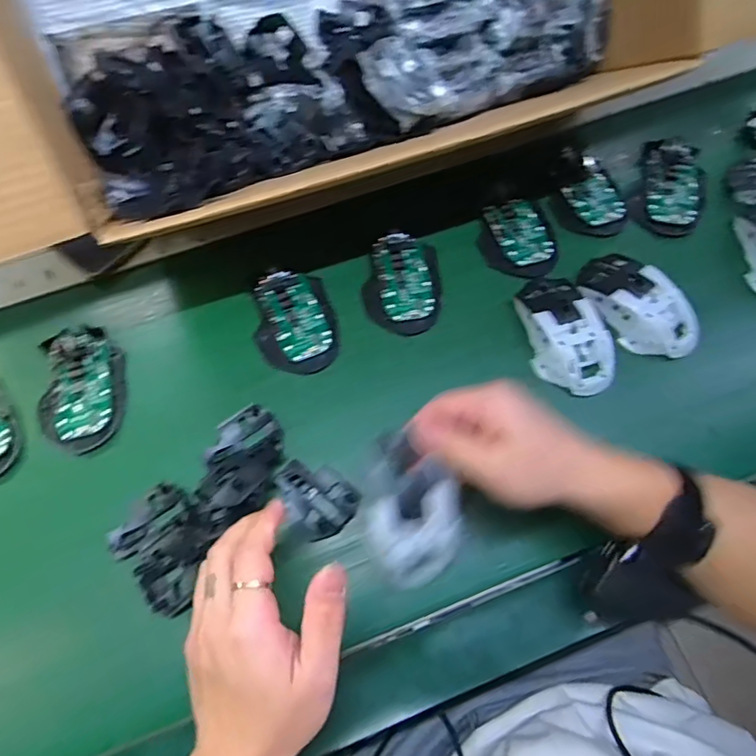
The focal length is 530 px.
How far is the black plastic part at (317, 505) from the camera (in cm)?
43.7
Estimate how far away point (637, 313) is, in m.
0.468
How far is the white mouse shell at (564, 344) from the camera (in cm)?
47.4
